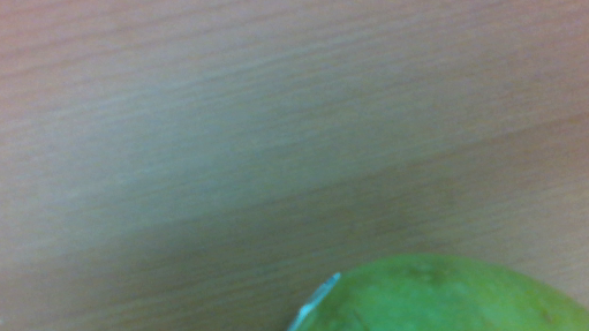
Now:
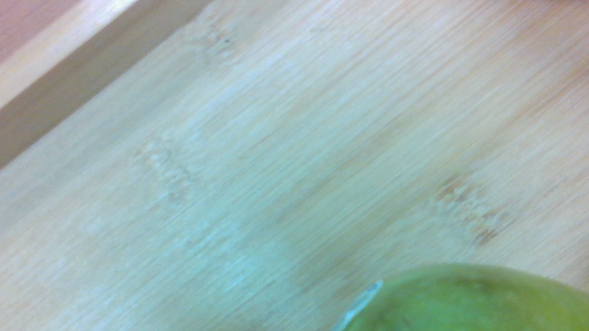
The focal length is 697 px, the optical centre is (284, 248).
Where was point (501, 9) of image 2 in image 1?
out of view
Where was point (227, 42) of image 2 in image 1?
out of view
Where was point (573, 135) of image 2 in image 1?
out of view
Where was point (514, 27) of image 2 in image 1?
out of view
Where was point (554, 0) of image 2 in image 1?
out of view
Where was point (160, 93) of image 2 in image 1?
out of view
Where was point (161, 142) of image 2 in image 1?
out of view
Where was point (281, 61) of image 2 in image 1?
out of view
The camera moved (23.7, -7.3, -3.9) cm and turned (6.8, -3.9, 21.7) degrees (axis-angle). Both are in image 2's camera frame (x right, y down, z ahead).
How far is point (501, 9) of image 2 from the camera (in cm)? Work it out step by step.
Match in image 1: out of view, so can't triangulate
Depth by eye ≈ 17.7 cm
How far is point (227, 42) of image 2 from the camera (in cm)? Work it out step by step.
Match in image 1: out of view, so can't triangulate
Depth by eye ≈ 17.6 cm
